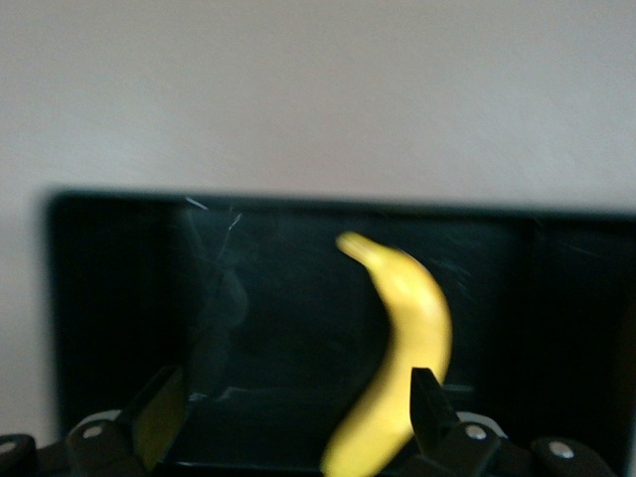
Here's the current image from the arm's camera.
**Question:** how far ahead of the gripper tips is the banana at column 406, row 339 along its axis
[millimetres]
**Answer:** 95mm forward.

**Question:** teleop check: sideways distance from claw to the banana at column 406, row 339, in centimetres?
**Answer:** 6.8cm right, more or less.

